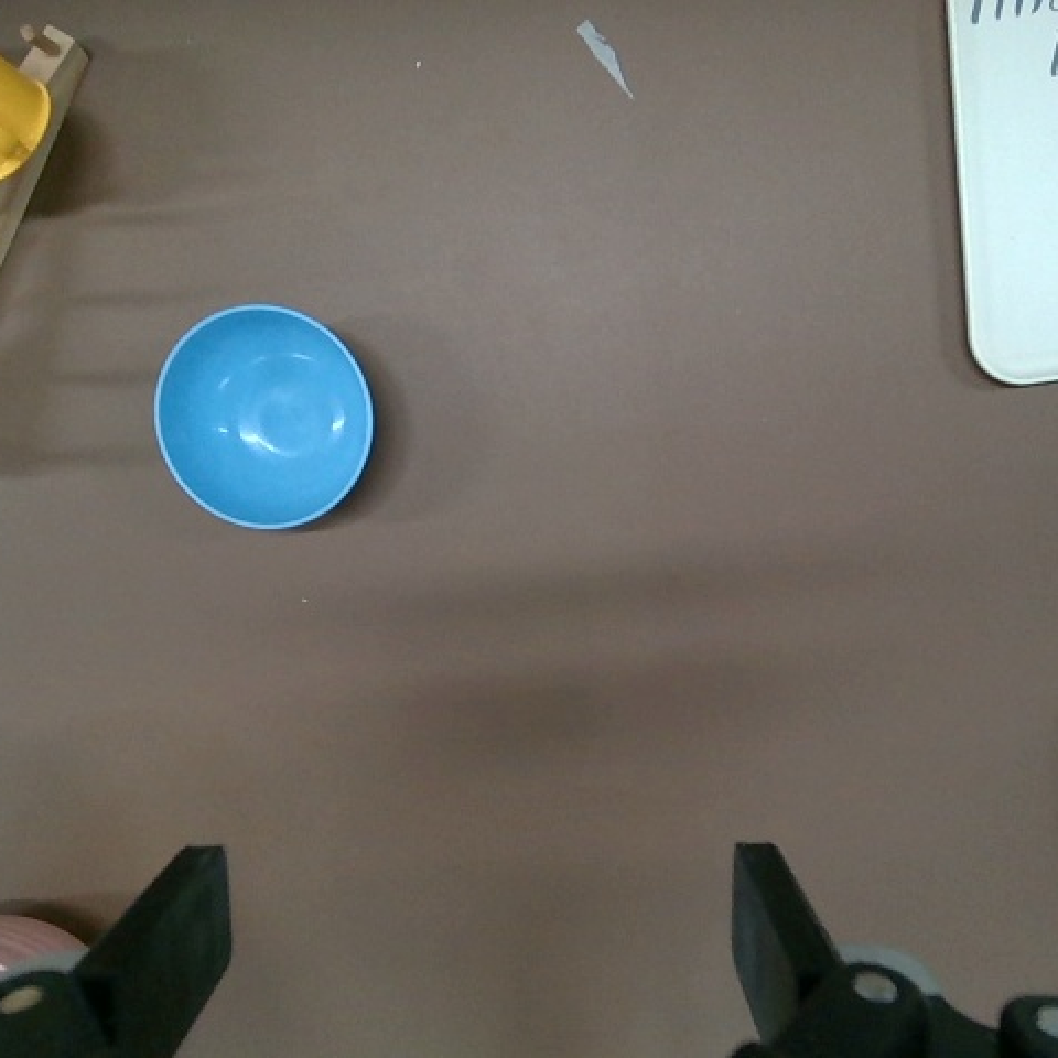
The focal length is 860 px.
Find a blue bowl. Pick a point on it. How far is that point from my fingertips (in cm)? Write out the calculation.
Where the fingertips would meet: pixel (485, 862), depth ~ 16.4 cm
Blue bowl: pixel (263, 413), depth ~ 55.3 cm
Forward = object depth - fingertip depth = 55.3 - 16.4 = 38.9 cm
Right of the fingertips ~ -16.8 cm
Down from the fingertips ~ -14.4 cm
Straight-line distance = sqrt(forward**2 + right**2 + down**2) = sqrt(38.9**2 + (-16.8)**2 + (-14.4)**2) = 44.8 cm
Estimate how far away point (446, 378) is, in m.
0.553
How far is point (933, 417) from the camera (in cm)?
54.0
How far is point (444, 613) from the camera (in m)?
0.576
